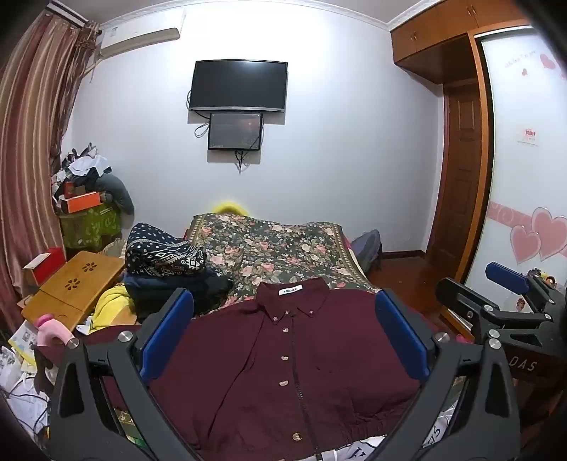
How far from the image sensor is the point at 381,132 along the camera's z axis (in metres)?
1.584

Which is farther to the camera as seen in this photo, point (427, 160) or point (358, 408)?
point (427, 160)

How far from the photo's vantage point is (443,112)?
1.530m

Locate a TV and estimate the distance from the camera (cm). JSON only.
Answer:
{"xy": [239, 85], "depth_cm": 125.0}

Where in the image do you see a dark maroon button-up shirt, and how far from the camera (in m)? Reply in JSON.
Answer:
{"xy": [284, 358], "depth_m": 0.340}

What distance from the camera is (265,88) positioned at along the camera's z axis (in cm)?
128.4

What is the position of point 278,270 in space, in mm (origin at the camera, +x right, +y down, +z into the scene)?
(-15, 123, 640)

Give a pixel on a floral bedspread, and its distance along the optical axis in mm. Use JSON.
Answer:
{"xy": [276, 248], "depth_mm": 898}

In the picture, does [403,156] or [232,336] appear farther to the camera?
[403,156]

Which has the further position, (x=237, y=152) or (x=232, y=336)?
(x=237, y=152)

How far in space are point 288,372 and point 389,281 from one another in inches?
62.75

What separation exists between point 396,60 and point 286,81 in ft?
3.590

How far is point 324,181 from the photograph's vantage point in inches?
65.24

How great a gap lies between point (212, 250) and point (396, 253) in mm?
1897

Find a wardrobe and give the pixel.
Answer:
(525,160)

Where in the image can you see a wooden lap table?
(74,284)

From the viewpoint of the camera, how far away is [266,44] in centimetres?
120.8

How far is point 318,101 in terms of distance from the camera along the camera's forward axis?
56.46 inches

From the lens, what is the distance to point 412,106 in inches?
60.27

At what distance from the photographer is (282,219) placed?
5.629 ft

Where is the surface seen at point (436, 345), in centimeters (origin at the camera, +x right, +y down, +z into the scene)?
(5.9, 4.5, 6.0)

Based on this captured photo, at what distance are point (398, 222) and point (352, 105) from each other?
1.151 meters
